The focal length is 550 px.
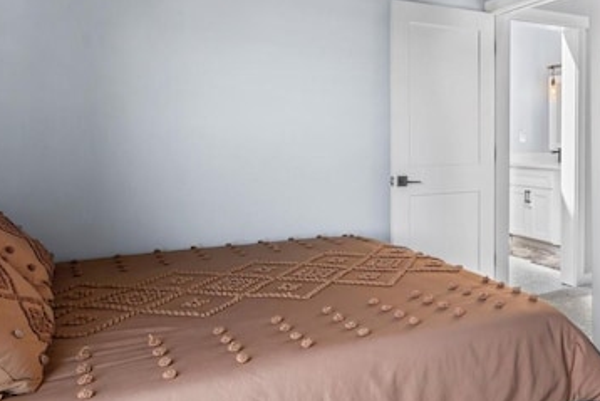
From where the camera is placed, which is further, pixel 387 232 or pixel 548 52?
pixel 548 52

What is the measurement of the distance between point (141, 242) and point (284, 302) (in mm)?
1268

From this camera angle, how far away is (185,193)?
300 centimetres

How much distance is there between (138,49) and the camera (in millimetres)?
2821

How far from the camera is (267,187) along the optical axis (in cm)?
317

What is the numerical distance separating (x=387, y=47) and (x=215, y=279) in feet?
6.29

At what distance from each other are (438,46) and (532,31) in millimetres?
3484

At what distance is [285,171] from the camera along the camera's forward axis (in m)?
3.21

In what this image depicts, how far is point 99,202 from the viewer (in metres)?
2.85

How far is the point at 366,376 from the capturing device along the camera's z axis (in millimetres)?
1519

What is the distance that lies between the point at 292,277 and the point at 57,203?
1280 mm

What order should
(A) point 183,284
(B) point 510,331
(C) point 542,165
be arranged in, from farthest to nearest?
(C) point 542,165
(A) point 183,284
(B) point 510,331

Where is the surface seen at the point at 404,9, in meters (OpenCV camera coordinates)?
(0.67, -1.22, 3.33)

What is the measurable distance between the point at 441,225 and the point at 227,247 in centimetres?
147

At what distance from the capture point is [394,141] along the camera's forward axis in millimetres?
3397

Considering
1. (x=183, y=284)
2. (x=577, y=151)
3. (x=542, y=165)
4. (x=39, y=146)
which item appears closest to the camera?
(x=183, y=284)

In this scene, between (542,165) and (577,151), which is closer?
(577,151)

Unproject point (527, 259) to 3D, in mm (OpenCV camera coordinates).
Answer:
(2213, 568, 5183)

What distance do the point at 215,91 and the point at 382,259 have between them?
1295mm

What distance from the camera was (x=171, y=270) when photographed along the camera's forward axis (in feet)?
8.03

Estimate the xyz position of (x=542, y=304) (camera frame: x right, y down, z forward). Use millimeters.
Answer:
(835, 356, 1841)

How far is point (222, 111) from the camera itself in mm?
3025
